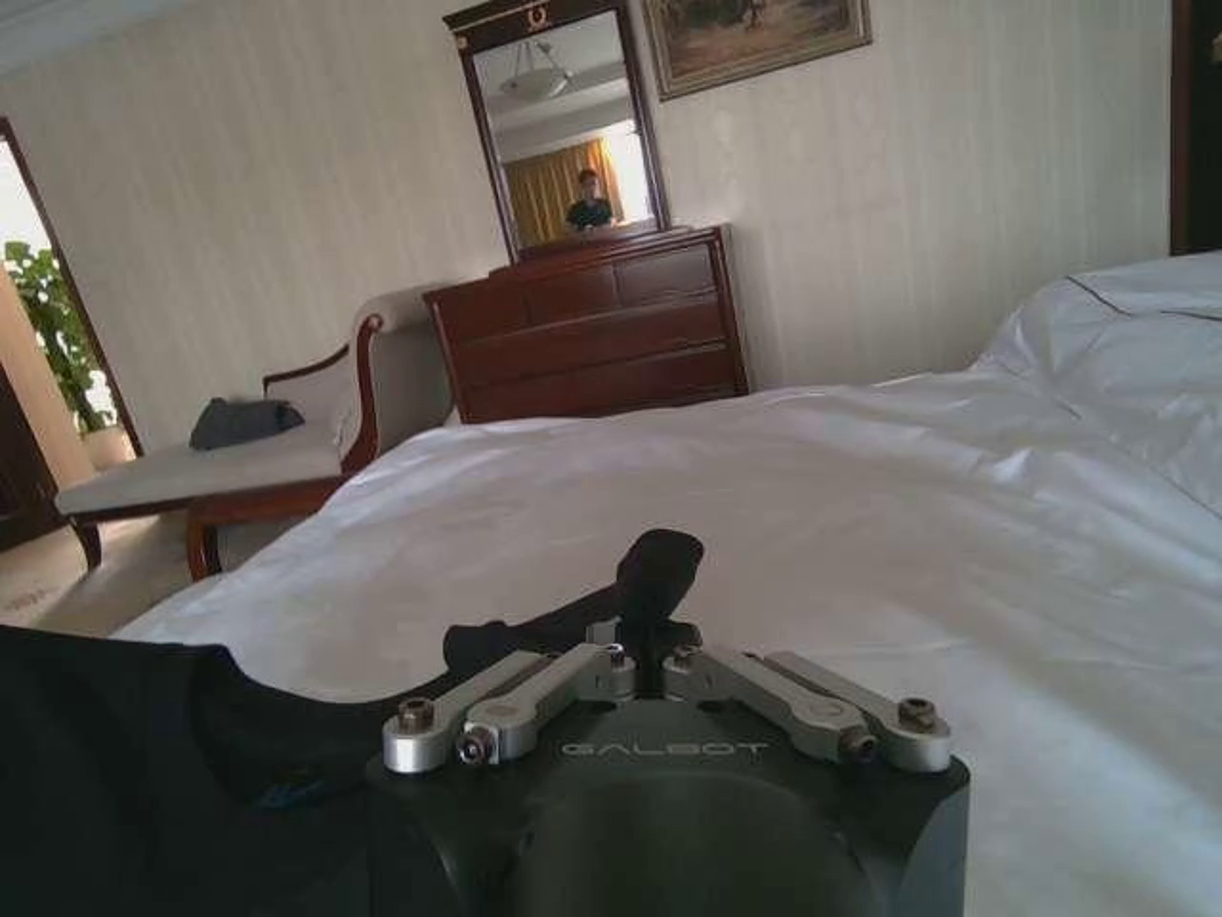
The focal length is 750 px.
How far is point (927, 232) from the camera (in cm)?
287.6
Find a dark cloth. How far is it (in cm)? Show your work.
Pixel: (226, 421)
Edge pixels: (196, 427), (293, 407)
Span in pixels = √((293 - 196)² + (427 - 407)²) = 99 px
Real span ≈ 43.8 cm
Distance from the camera = focal length × real span / span in pixels = 750 × 43.8 / 99 = 331.8 cm
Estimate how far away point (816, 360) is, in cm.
311.6
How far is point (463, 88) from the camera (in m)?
3.071
